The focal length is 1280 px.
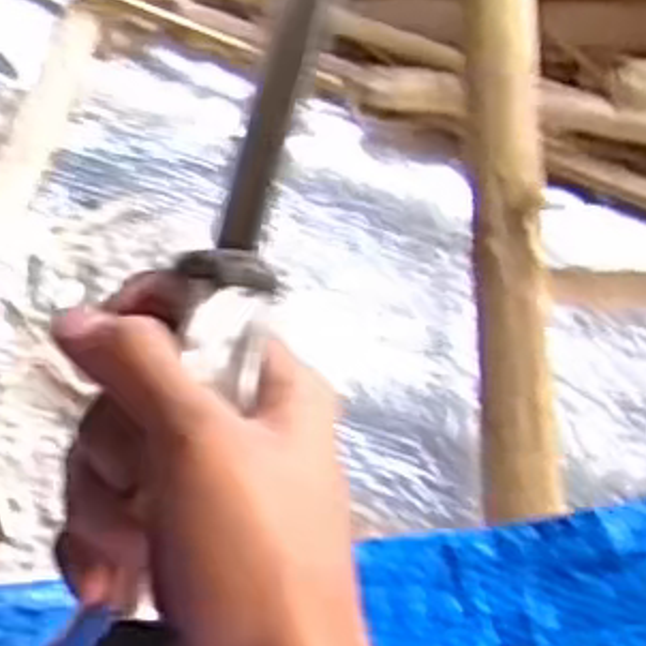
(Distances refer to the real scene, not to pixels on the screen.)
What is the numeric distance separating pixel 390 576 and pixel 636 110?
0.33 metres

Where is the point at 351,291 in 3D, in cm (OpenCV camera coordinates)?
(1.5, -1.7, 69.3)

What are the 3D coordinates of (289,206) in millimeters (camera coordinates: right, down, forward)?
(-18, -64, 701)

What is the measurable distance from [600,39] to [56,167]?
1.148 feet

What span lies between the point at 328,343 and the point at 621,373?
0.15 meters

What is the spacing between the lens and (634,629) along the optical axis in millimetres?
416

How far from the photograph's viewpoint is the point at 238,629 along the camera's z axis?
1.083 feet

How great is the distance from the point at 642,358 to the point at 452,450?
0.365ft

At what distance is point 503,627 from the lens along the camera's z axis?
0.44 m

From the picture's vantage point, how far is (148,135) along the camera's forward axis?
2.386 feet

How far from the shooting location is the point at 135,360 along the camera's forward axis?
0.34 meters

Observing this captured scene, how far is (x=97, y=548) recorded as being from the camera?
1.139ft

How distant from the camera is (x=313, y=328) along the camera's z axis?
2.168ft

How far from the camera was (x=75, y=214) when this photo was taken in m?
0.70

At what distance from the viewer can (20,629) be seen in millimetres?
395

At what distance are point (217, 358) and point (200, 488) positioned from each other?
47 millimetres

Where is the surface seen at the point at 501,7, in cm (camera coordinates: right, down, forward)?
(9.2, -16.4, 67.1)

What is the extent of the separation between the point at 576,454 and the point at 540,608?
0.721 ft
